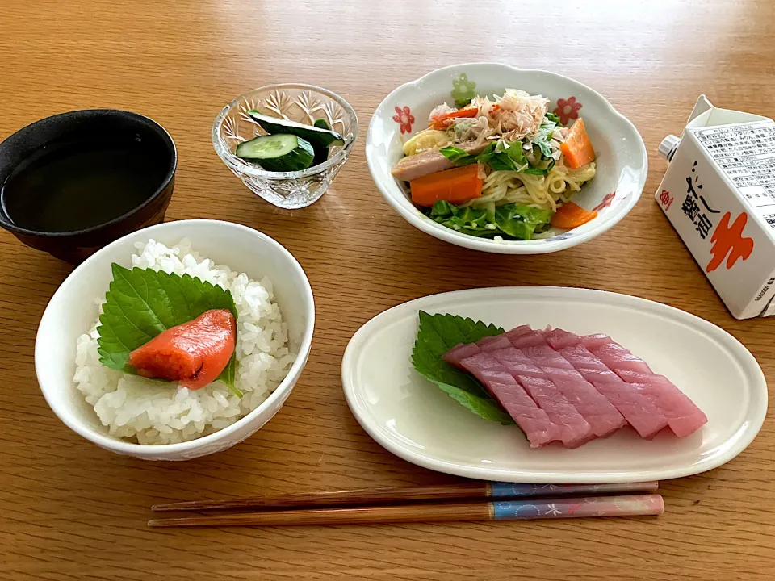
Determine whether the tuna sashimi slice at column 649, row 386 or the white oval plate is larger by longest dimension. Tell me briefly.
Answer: The white oval plate is the bigger object.
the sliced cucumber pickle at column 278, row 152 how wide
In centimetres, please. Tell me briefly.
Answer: 2.0 cm or so.
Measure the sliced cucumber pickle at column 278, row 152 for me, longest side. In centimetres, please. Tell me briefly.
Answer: I make the sliced cucumber pickle at column 278, row 152 about 4.2 cm.
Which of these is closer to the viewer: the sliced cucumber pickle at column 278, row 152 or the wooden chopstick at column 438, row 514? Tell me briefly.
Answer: The wooden chopstick is closest.
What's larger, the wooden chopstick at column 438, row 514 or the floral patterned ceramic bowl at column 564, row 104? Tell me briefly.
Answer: The wooden chopstick comes out bigger.
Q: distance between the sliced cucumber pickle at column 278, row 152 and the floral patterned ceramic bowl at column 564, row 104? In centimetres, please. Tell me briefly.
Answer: roughly 17.6 cm
